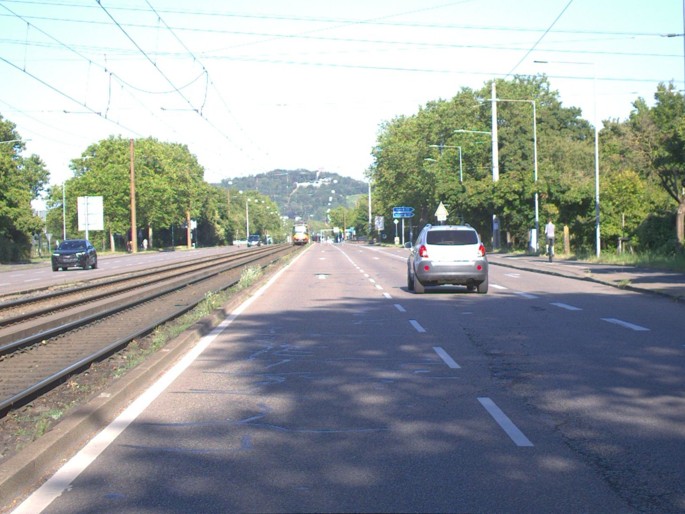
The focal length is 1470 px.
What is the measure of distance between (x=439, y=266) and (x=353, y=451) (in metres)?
24.2

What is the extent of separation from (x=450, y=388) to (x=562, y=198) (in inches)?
2388

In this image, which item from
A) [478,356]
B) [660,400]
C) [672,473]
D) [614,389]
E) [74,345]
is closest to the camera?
[672,473]

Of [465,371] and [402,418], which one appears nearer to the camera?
[402,418]

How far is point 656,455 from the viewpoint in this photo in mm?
10362

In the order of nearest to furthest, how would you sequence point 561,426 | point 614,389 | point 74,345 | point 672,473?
point 672,473
point 561,426
point 614,389
point 74,345

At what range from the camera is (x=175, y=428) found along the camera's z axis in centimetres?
1174

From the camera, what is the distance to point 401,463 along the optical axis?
1008 centimetres

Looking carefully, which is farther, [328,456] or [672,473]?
[328,456]

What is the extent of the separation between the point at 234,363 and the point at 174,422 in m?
5.40

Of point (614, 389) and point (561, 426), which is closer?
point (561, 426)

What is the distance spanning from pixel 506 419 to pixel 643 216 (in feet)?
203

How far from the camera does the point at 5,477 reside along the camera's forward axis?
916 centimetres

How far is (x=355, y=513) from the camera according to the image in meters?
8.28

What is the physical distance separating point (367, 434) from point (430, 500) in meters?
2.84

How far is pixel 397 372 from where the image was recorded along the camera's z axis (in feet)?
53.7

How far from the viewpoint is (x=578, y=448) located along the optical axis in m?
10.7

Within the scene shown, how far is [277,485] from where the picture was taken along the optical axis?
924 centimetres

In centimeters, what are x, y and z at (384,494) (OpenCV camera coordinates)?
(26, 142, 886)

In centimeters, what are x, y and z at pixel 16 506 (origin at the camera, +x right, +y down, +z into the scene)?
(-180, 137, 811)

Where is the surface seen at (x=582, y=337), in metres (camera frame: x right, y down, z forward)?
(3.49, 1.17, 21.30)

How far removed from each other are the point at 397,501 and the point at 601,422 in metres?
3.92

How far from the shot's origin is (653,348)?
19205 millimetres
